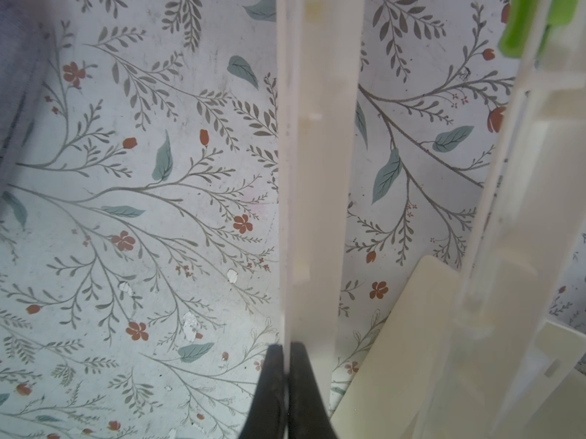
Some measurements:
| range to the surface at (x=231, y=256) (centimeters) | 19 |
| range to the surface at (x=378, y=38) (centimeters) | 16 |
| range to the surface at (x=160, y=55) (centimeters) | 15 |
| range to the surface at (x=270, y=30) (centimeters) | 16 |
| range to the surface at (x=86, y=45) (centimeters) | 15 |
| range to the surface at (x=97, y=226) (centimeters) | 18 |
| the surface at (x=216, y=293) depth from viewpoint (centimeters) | 20 |
